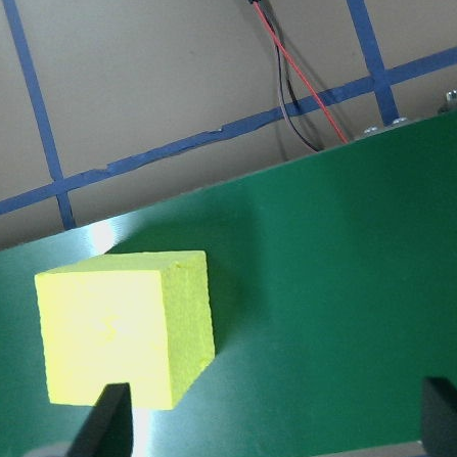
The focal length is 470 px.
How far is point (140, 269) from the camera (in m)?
0.208
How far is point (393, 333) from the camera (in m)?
0.233
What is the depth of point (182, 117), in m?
0.334
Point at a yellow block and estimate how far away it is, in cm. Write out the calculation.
Pixel: (126, 318)
Edge pixels: (43, 340), (210, 324)
Size in pixels = sqrt((210 - 43)^2 + (340 - 324)^2) = 168 px
Real size: about 8.1 cm
Depth = focal length * real size / size in pixels = 470 * 8.1 / 168 = 22.7 cm
